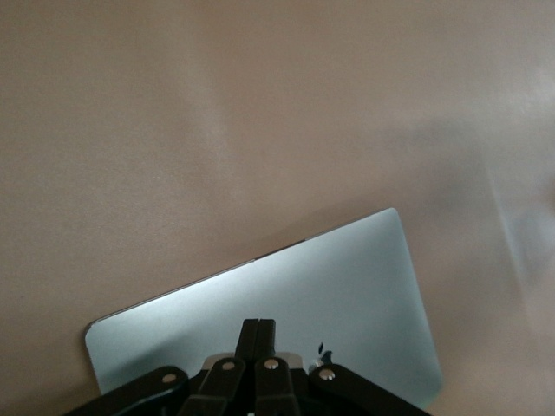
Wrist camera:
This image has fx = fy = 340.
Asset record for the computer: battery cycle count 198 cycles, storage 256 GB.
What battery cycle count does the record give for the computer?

The record gives a battery cycle count of 198 cycles.

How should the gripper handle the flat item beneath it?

Hold it gently by its edges and keep it level, so the laptop isn't scratched, bent or dropped.

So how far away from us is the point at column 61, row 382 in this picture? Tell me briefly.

Looking through the camera, the point at column 61, row 382 is about 19.3 centimeters away.

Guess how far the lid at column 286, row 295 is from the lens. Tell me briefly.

The camera sees the lid at column 286, row 295 at a depth of 27.2 centimeters.

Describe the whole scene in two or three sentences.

A closed silver laptop with rounded corners and an Apple logo lies at an angle on a plain brown surface. The black jaws of a gripper reach in from the bottom edge and cover part of it. The rest of the surface is mostly empty, with some soft shine and faint creases.

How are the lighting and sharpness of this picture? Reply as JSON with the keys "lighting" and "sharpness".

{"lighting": "dim and uneven, with soft reflections", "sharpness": "slightly soft and grainy"}

